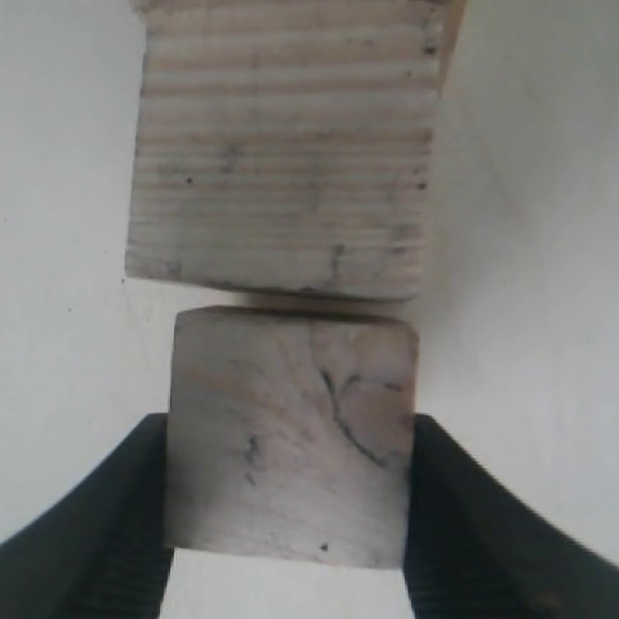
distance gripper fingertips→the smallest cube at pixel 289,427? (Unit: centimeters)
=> 2.7 centimeters
